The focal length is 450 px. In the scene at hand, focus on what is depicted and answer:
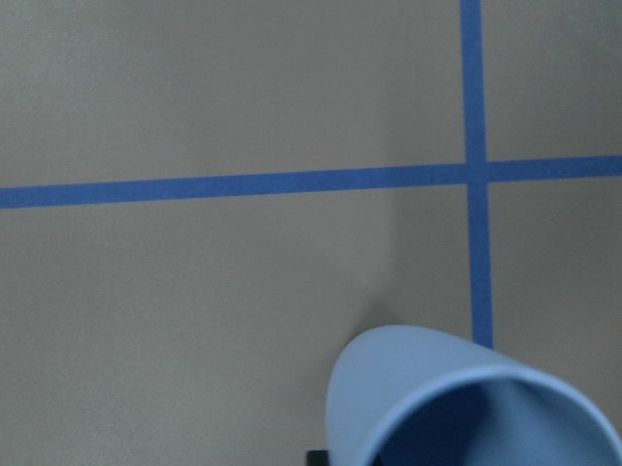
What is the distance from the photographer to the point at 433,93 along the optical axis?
0.717 ft

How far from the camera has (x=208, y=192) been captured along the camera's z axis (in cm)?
22.0

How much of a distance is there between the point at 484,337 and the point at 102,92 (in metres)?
0.22

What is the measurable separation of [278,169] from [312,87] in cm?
4.3

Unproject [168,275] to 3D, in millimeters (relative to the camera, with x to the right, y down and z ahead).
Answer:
(-70, 19, 221)

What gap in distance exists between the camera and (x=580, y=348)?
222 millimetres

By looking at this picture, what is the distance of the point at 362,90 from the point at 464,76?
49 mm

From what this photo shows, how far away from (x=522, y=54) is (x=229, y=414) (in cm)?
22.6

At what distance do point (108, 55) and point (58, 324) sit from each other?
13.4 centimetres

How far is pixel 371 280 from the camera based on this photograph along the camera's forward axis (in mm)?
221

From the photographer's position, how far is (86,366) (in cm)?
22.3

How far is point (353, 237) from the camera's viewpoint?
221 millimetres

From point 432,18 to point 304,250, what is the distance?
0.420 ft

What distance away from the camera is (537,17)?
0.713ft

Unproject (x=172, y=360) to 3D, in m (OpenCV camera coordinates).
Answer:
(-0.068, 0.062, 0.223)

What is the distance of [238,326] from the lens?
222 millimetres

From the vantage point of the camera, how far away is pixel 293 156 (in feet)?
0.72

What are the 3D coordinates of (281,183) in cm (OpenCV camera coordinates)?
(-1.5, -2.5, 22.0)
